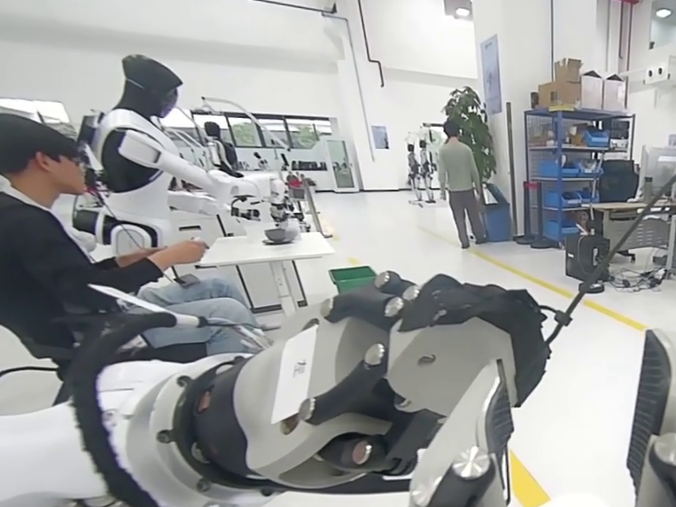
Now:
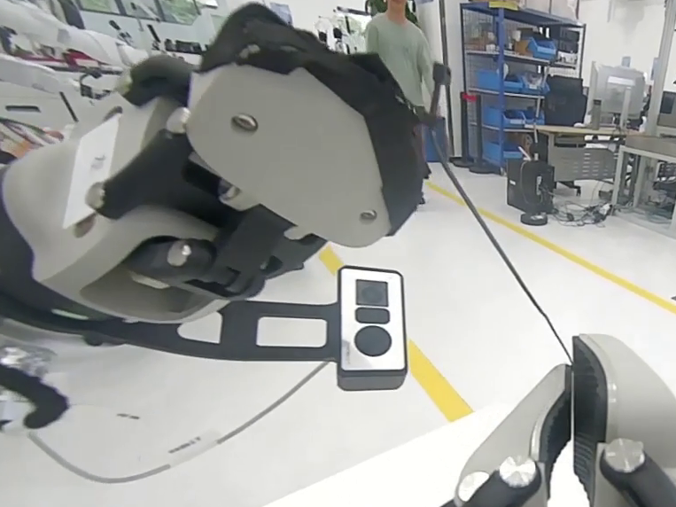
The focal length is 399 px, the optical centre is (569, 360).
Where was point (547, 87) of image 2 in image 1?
[601, 170]
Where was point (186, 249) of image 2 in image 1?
[368, 448]
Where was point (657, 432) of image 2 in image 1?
moved
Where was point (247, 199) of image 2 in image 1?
[416, 406]
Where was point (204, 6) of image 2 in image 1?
[322, 133]
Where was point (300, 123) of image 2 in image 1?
[465, 358]
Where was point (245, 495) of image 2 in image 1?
out of view
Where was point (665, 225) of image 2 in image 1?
out of view
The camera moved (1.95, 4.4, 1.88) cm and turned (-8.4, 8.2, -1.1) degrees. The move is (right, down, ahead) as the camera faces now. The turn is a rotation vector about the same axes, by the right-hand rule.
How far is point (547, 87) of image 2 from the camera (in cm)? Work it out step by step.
Match in image 1: (601, 170)
Lens distortion: small
Corrected for the turn = (601, 170) rotated by (8.4, -8.2, 1.1) degrees = (549, 93)
Disparity in y = 93 − 87 = 6 px, too small to triangulate
Depth ≈ 418.7 cm
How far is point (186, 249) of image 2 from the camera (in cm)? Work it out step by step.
Match in image 1: (368, 448)
Lens distortion: small
Corrected for the turn = (368, 448) rotated by (8.4, -8.2, 1.1) degrees = (294, 388)
Disparity in y = 388 − 249 = 139 px
Pixels from centre = 388 − 360 = 28 px
Depth = (focal length × move down − pixels from centre × move ahead) ÷ disparity = (399 × 4.4 − 28 × 1.88) ÷ 139 = (1755.6 − 52.64) ÷ 139 = 1702.96 ÷ 139 = 12.3 cm
